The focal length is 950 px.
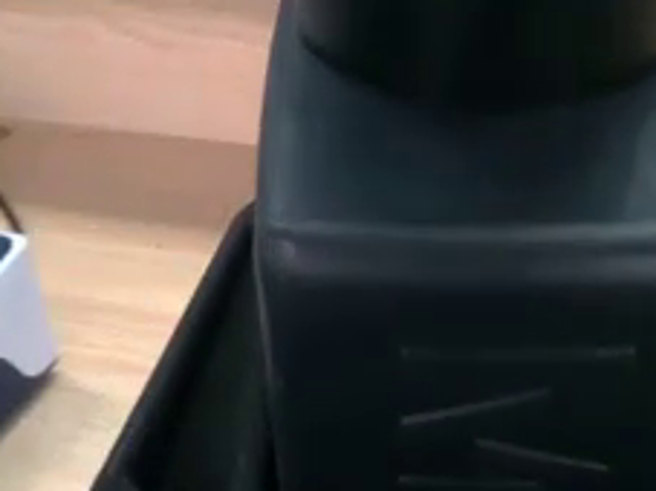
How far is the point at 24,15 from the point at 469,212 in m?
0.676

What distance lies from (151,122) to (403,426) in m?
0.633

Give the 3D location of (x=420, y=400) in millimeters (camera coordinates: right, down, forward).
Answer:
(7, 11, 69)

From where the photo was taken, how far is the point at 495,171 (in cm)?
6.6

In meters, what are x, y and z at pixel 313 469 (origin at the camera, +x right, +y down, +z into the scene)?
(-0.001, 0.018, 0.074)

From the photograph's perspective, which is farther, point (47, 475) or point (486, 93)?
point (47, 475)

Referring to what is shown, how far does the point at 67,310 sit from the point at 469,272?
0.439m

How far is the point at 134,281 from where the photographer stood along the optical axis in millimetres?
498

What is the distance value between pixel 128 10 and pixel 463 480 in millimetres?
619

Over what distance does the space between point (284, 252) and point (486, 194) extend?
14 millimetres

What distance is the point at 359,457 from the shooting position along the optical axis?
7.3cm

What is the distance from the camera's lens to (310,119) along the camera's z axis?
0.233ft

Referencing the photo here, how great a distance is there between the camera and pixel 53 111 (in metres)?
0.709

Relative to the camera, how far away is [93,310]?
1.563 ft

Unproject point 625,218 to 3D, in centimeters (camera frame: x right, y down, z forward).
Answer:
(2.0, -0.2, 6.3)

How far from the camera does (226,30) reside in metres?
0.626

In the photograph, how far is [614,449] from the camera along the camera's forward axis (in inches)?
2.80

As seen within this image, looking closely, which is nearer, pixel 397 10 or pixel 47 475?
pixel 397 10

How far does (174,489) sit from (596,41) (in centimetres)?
5.2

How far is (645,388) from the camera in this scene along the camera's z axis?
6.7 cm
